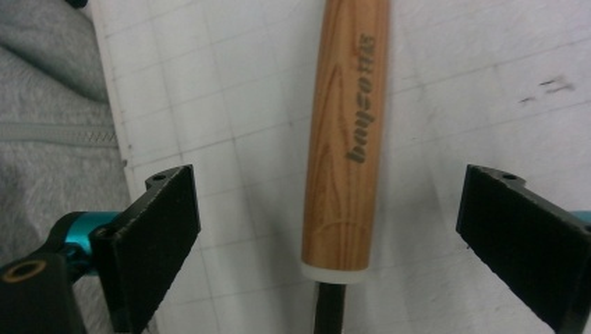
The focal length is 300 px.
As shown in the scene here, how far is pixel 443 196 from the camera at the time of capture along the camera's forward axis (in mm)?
104

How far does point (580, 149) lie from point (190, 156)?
0.136 m

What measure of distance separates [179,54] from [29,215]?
0.470 feet

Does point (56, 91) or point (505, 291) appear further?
point (56, 91)

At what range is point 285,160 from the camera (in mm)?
115

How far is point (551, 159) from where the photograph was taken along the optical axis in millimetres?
97

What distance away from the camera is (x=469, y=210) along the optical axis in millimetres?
81

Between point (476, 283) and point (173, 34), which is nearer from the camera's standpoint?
point (476, 283)

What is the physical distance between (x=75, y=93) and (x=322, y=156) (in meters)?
0.158

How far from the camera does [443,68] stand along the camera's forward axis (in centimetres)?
10.4

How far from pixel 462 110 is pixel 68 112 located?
0.191m

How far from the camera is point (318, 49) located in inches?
4.44

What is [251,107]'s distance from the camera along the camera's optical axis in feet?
0.386

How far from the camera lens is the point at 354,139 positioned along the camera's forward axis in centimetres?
9.2

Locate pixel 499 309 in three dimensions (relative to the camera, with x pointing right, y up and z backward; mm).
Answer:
(68, -48, -100)

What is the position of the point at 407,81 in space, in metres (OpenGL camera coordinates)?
(0.040, 0.030, -0.106)

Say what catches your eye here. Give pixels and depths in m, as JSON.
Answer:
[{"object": "handle", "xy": [346, 139], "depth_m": 0.092}]

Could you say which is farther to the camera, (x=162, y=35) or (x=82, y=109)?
(x=82, y=109)
